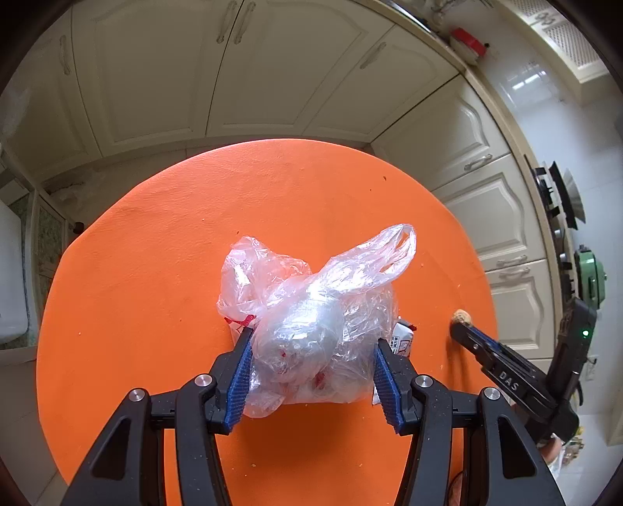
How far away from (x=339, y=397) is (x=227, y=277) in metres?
0.089

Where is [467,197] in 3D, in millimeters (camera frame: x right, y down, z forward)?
(696, -334, 912)

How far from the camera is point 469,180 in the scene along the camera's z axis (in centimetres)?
88.0

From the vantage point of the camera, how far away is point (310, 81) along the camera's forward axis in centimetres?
66.1

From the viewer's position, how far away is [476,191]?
2.841 feet

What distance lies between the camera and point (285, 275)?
5.43 inches

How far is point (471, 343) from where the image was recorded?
251 mm

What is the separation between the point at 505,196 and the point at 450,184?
0.947ft

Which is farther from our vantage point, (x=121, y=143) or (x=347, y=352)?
(x=121, y=143)

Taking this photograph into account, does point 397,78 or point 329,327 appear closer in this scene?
point 329,327

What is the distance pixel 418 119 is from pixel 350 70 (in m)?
0.553

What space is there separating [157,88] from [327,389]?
0.822 meters

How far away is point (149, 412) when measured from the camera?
0.061 m

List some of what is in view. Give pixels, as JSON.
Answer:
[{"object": "crumpled clear plastic bag", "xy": [312, 311]}]

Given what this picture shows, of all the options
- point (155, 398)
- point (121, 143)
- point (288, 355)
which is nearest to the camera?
point (155, 398)

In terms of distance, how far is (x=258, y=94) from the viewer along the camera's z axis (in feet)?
2.179

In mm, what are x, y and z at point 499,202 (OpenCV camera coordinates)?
(776, -290, 779)

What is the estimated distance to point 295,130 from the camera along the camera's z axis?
0.964m
